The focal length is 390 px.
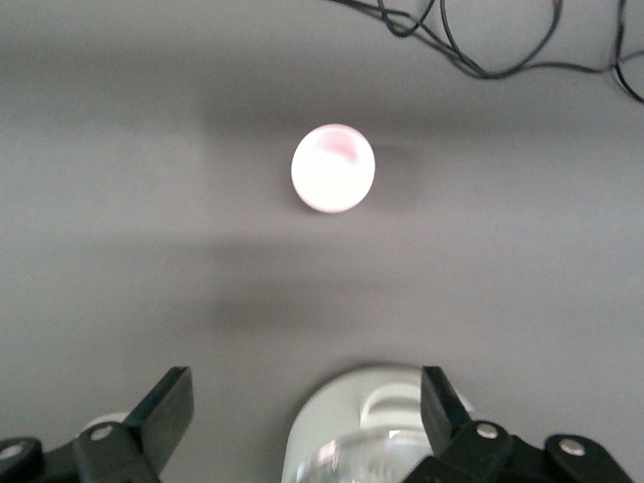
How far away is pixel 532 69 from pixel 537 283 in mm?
241

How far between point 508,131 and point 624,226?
0.176 meters

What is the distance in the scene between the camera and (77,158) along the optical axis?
0.454m

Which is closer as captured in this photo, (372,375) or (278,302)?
(372,375)

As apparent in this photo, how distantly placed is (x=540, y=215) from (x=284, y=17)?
0.363 m

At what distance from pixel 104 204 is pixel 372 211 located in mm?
320

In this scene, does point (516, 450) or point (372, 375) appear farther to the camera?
point (372, 375)

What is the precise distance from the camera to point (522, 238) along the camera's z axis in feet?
1.481

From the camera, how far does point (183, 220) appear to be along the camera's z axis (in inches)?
18.18

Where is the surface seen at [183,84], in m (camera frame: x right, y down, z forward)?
(-0.159, -0.179, 0.435)

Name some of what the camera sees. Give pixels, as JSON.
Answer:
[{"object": "glass lid", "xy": [372, 428]}, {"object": "pink cup", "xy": [333, 168]}]

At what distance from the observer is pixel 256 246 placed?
0.464m

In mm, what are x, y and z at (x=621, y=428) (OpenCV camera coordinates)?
(375, 234, 489)

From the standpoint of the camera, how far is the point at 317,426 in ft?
1.343

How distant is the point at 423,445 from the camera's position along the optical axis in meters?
0.362

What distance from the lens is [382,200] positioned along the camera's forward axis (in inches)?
17.69

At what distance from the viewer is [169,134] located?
445 millimetres

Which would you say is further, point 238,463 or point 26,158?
point 238,463
